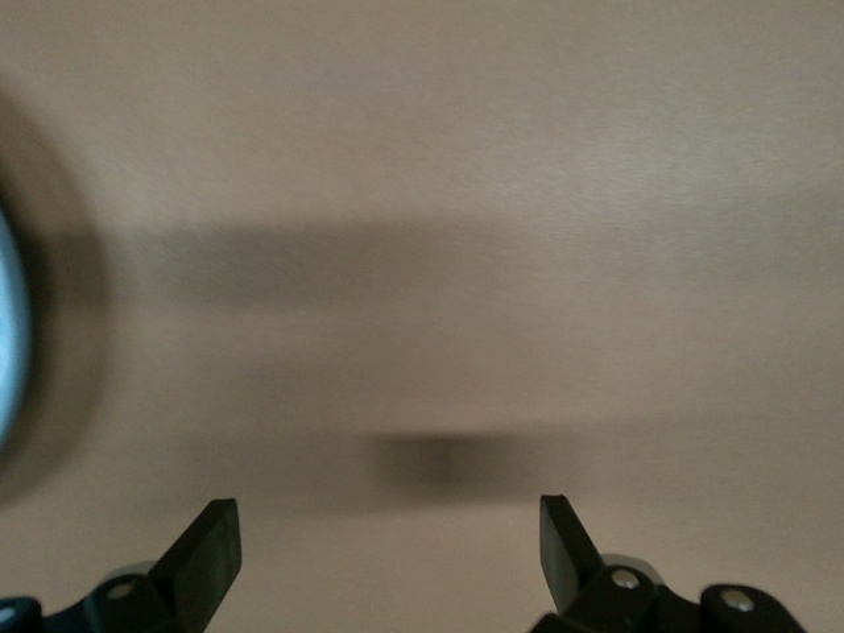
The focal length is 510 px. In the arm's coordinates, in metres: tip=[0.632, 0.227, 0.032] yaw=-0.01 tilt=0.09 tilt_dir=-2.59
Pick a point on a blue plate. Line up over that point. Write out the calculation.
Blue plate: at (16, 332)
Where the gripper would land: (402, 459)
Error right in the image ≈ -0.139 m
Error up in the image ≈ 0.053 m
Image right, in the arm's axes = (cos(yaw), sin(yaw)) = (cos(-0.01), sin(-0.01)) = (1.000, -0.010)
Image up, in the arm's axes = (-sin(yaw), cos(yaw)) = (0.010, 1.000)
Move = error right · image right + error up · image up = -0.139 · (1.000, -0.010) + 0.053 · (0.010, 1.000) = (-0.138, 0.054) m
New position = tip + move = (0.632, 0.227) + (-0.138, 0.054) = (0.494, 0.281) m
Length of the move = √((-0.138)² + 0.054²) = 0.148 m
Lined up before the move (within 0.02 m)? 0.148 ≥ 0.02, so no
